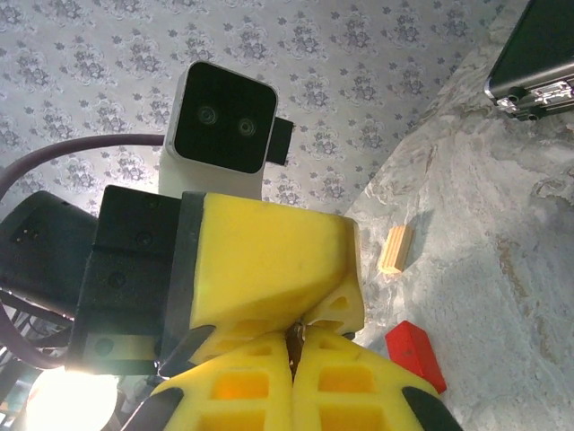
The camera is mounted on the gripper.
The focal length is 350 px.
(1) Distance from camera to point column 48, row 300 minus distance to point column 243, row 241: what is it (centimeters)?
Solution: Around 9.2 cm.
(2) Distance from camera to point column 495, row 66 minus distance to the key near column 297, row 330: what is it (centimeters)?
Solution: Around 27.3 cm.
(3) Distance from camera to point column 479, row 145 minus distance to point column 546, row 27: what is it (centimeters)?
Solution: Around 9.4 cm.
(4) Distance from camera to point column 261, row 49 minus distance to point column 512, row 356: what is it (centimeters)?
Solution: Around 31.2 cm.
(5) Using depth, how far is point column 495, row 66 from the key near column 297, row 330 (centimeters)?
Solution: Around 39.3 cm.
